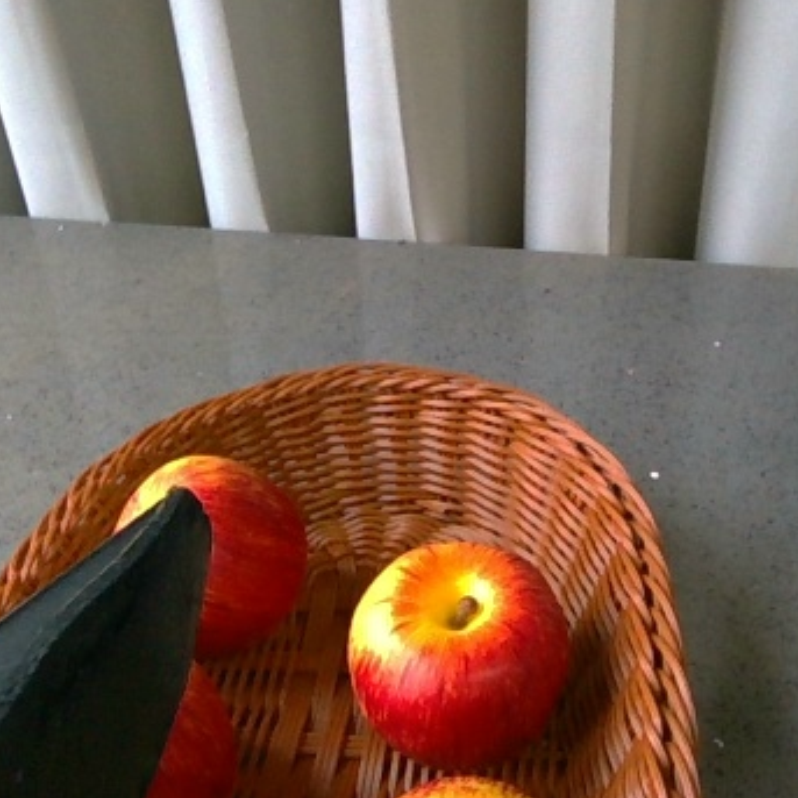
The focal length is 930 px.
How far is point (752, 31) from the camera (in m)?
0.592
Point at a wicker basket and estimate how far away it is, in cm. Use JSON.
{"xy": [396, 454], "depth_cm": 43.4}
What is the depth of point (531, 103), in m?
0.642
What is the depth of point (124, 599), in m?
0.080
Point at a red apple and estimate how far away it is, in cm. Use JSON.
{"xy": [459, 638], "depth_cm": 28.8}
